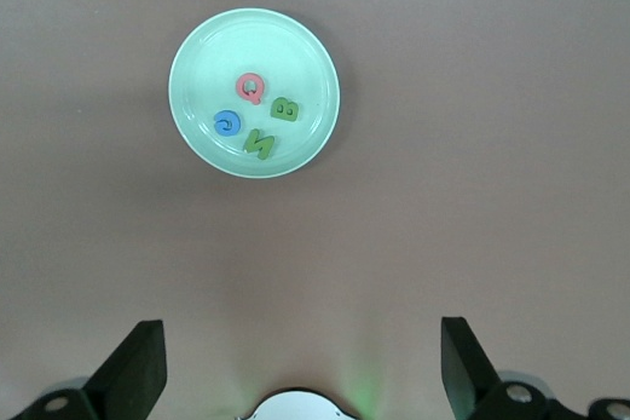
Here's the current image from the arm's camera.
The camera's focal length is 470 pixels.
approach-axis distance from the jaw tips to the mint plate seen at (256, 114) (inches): 16.4
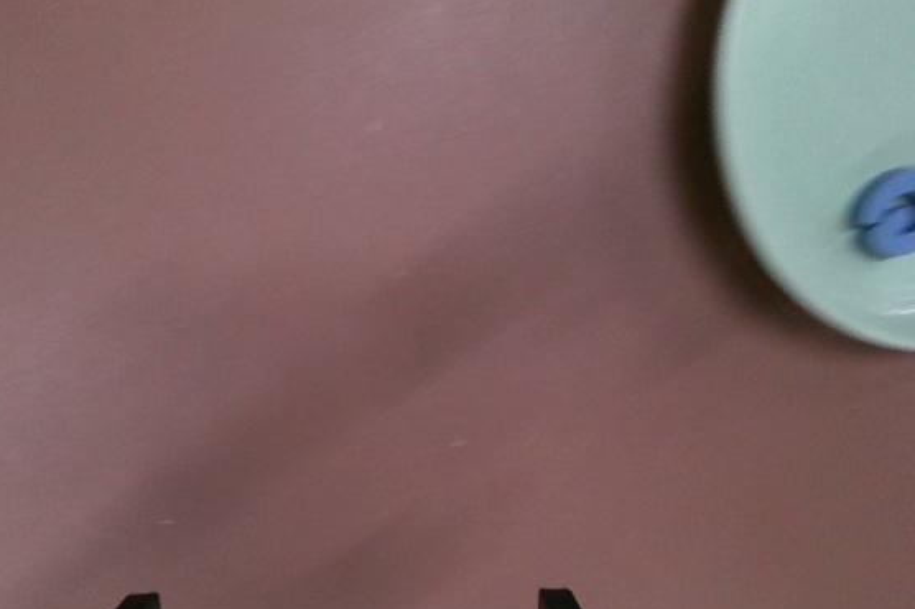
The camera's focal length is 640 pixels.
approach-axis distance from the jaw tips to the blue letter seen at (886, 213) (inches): 3.2
